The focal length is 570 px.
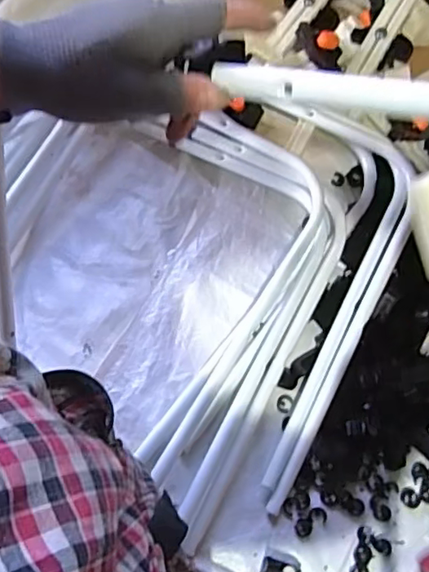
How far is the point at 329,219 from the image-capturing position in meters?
0.709

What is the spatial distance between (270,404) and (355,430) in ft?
0.322

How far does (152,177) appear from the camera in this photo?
768mm

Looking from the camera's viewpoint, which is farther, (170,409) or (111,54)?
(170,409)

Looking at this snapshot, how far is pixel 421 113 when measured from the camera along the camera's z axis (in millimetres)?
314

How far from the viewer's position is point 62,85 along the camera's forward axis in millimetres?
328

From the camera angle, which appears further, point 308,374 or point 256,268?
point 256,268

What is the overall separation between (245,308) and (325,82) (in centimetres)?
38.4

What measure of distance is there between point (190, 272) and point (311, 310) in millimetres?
152

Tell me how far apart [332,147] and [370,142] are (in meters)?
0.066

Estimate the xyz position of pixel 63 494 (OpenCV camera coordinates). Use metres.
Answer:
(-0.058, 0.081, 0.215)

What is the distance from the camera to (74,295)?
2.261 ft

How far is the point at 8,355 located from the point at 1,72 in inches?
6.08

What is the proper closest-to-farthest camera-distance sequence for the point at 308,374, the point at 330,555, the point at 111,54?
1. the point at 111,54
2. the point at 330,555
3. the point at 308,374

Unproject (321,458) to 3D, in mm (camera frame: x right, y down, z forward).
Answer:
(118, 191, 609)

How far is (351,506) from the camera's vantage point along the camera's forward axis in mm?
587

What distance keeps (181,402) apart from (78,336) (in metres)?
0.143

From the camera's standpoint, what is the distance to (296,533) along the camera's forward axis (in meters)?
0.578

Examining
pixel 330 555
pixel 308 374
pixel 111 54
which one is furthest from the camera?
pixel 308 374

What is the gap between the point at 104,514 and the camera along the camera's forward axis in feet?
0.769

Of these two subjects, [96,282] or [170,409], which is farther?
[96,282]

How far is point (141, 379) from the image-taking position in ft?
2.111

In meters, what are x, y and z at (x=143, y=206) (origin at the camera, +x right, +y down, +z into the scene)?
(-0.088, -0.097, 0.749)
